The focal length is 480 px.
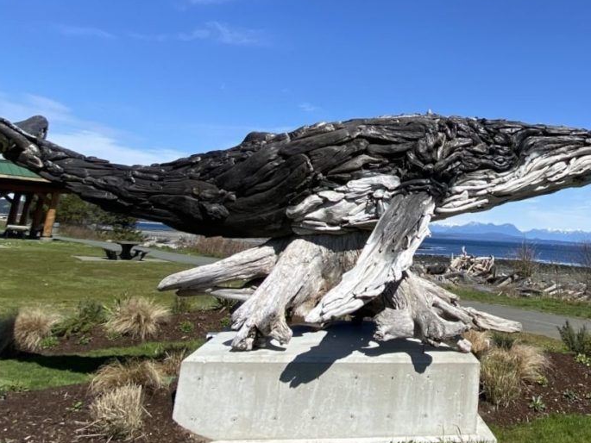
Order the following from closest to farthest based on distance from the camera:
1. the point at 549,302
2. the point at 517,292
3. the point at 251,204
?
the point at 251,204 → the point at 549,302 → the point at 517,292

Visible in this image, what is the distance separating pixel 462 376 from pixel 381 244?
156cm

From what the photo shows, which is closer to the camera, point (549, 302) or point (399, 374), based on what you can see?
point (399, 374)

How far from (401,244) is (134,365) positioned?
306 cm

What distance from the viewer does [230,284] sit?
15.3 metres

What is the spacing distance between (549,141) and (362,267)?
2668 millimetres

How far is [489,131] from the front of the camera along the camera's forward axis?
526cm

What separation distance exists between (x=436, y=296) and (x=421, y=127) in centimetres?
181

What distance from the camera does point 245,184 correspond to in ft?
16.6

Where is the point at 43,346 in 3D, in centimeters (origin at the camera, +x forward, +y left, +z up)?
(696, 373, -186)

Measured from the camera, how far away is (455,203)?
16.4ft

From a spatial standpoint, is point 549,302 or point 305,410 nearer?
point 305,410

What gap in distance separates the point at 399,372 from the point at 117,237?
2827cm

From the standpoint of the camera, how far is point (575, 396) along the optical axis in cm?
578

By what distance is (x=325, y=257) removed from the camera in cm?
508

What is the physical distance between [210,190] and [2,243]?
852 inches

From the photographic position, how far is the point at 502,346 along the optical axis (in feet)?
23.0

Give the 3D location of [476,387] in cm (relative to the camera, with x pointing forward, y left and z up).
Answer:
(466, -177, -162)

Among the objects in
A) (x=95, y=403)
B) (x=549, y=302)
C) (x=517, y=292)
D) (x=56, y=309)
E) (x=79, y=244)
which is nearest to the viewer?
(x=95, y=403)

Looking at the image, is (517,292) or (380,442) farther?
(517,292)

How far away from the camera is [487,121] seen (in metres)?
5.34

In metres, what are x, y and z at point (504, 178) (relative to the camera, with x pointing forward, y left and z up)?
(5.13, -2.23, 0.46)

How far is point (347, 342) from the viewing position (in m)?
5.01
